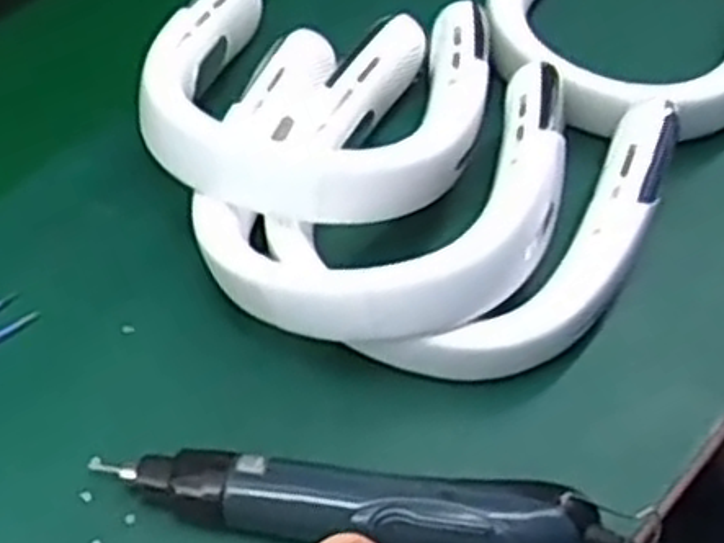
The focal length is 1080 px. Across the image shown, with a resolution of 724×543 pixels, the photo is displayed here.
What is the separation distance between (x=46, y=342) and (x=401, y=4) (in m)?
0.297

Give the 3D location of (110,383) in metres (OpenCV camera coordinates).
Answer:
(-0.131, 0.058, 0.556)

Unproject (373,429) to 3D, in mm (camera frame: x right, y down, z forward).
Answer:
(5, 81, 559)

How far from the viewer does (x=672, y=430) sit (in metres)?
0.563

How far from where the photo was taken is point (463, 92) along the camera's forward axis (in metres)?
0.603

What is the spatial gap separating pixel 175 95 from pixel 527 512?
0.918 feet

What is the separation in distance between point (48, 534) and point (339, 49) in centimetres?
33.2

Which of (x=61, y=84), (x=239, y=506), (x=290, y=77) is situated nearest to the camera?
(x=239, y=506)

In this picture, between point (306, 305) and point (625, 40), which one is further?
point (625, 40)

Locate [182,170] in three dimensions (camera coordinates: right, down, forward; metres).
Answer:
(-0.096, -0.054, 0.570)

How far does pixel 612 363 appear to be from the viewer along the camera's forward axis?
576 mm

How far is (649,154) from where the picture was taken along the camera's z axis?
578mm

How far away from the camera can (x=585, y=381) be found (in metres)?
0.569

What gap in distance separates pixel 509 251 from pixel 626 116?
0.146 m

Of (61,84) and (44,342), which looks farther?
(61,84)

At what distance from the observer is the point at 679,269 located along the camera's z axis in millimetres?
618

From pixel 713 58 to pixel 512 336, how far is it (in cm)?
25.7

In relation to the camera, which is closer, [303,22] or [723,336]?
[723,336]

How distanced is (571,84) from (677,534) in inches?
37.74

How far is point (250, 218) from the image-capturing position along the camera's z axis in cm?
57.2

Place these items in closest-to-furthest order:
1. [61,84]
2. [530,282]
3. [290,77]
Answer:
[530,282] → [290,77] → [61,84]

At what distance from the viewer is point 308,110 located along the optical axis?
61.2 centimetres

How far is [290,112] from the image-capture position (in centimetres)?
61.2
